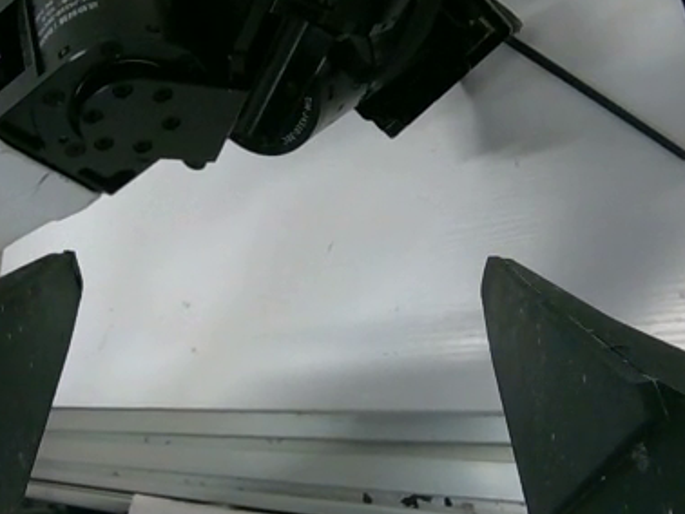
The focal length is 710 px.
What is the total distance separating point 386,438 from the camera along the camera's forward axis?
44.9 cm

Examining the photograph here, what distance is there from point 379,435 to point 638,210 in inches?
8.02

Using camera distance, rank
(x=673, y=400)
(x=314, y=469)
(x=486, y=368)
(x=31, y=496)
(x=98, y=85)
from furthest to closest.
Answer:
(x=31, y=496) > (x=314, y=469) > (x=486, y=368) > (x=98, y=85) > (x=673, y=400)

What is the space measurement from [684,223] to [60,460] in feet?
1.953

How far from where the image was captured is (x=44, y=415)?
0.438 feet

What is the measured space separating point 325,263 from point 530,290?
378 millimetres

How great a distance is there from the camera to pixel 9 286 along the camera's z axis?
11.8 centimetres

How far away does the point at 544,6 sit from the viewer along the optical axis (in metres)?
0.412

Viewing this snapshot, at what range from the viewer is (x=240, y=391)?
0.534m

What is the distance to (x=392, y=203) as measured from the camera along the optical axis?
0.467m

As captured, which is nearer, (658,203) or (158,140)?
(158,140)

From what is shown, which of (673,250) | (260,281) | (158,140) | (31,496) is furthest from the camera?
(31,496)

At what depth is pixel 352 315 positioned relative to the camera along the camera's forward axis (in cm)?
47.4

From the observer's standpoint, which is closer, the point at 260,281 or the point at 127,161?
the point at 127,161

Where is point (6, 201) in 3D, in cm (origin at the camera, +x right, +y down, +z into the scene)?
(-12.0, -2.0, 24.6)

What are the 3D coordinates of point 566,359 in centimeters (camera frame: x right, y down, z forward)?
(3.2, 1.4, 10.5)

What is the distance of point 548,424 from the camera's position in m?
0.115

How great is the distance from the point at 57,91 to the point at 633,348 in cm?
18.2

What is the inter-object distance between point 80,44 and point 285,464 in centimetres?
36.3

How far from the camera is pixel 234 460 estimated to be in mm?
537

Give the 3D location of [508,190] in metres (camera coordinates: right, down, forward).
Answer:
(0.094, -0.039, 0.412)

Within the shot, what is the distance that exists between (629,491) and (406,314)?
35.9cm

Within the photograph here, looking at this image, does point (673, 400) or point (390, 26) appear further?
point (390, 26)
